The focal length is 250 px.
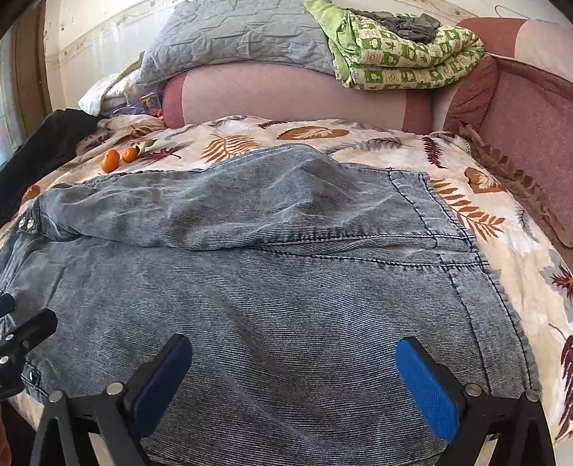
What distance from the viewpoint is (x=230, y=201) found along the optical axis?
0.805 feet

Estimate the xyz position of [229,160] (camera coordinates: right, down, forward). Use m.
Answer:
(-0.077, -0.099, 0.318)

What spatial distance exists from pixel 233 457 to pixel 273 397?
0.04 m

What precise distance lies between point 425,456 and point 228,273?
18.6 cm

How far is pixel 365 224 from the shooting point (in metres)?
0.22

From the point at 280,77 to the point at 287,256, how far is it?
0.57m

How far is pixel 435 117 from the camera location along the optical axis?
1.901ft

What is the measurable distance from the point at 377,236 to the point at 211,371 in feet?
0.56

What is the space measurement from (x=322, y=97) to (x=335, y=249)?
1.729 ft

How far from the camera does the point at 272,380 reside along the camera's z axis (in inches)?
4.77

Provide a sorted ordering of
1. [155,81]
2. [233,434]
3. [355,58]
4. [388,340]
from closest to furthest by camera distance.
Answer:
1. [233,434]
2. [388,340]
3. [355,58]
4. [155,81]

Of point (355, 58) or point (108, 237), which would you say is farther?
point (355, 58)

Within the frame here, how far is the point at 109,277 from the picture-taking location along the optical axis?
0.583ft

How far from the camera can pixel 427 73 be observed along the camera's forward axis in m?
0.46

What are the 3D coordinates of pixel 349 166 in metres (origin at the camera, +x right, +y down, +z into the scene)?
(0.088, -0.096, 0.330)

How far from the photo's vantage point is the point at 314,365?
13.0 cm

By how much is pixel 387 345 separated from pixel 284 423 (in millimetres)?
79

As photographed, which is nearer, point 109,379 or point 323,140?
point 109,379

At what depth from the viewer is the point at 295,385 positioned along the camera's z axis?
0.12 meters

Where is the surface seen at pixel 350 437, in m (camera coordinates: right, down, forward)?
(0.035, 0.108, 0.094)

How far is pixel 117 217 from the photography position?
0.678ft

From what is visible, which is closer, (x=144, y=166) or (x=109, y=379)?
(x=109, y=379)

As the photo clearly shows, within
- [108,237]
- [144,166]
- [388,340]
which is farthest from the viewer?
[144,166]
